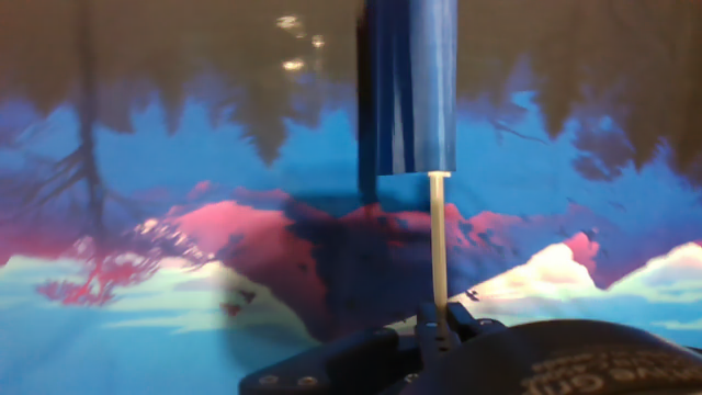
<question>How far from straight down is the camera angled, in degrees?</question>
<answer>12</answer>
